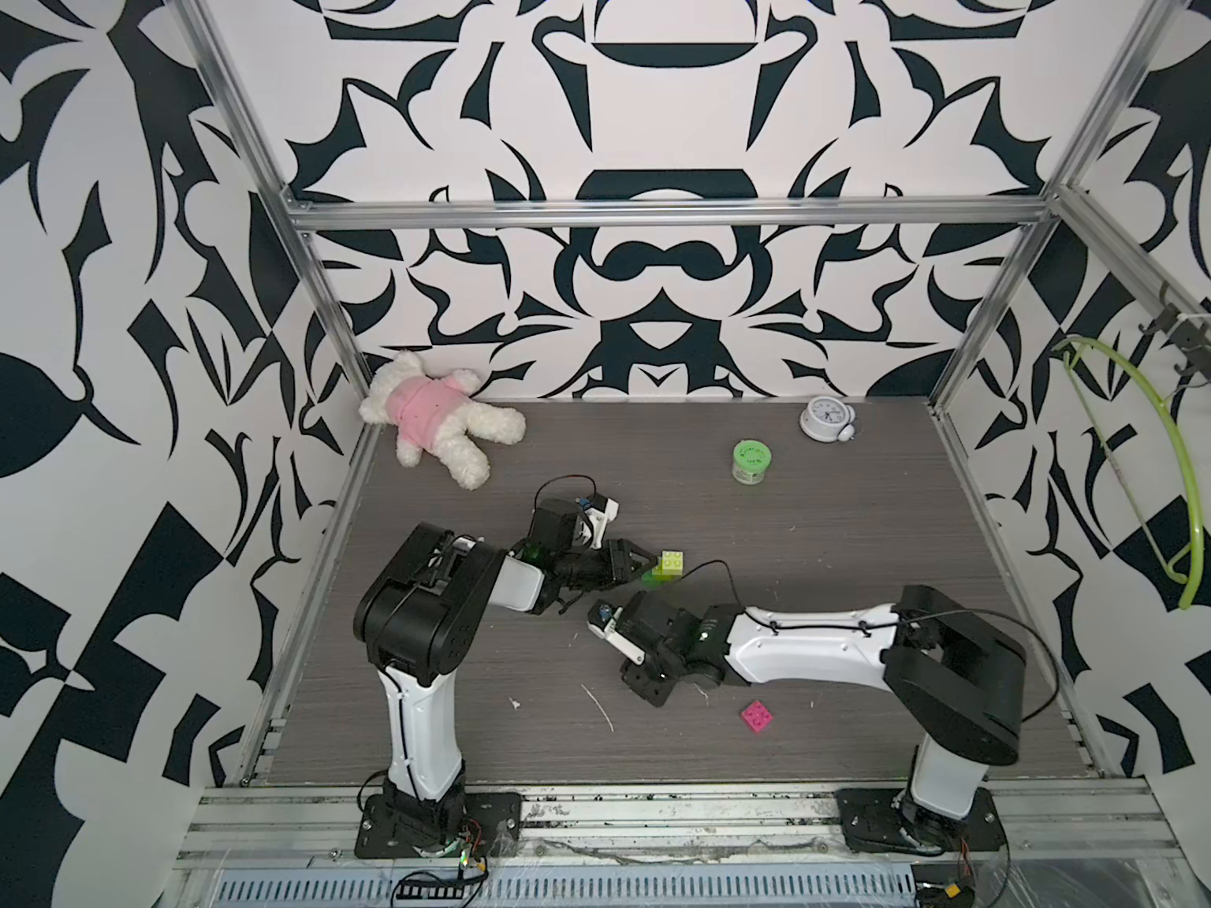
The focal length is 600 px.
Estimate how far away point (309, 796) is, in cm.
78.6
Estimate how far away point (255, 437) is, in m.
0.895
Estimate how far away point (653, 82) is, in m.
0.820
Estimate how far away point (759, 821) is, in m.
0.766
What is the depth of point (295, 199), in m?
0.932
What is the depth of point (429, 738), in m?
0.591
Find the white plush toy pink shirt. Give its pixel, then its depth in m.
(428, 412), 1.080 m
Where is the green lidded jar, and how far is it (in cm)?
(751, 457), 108.0 cm
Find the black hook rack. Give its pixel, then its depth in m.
(1189, 333), 0.695 m
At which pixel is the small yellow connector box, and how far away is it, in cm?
(940, 891), 71.4 cm
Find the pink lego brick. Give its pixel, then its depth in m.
(756, 716), 0.821 m
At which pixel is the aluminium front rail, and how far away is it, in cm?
(228, 827), 76.5 cm
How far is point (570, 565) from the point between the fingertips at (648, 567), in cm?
16.0
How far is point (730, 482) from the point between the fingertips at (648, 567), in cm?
24.8
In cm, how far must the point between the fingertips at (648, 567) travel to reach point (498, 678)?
28.1
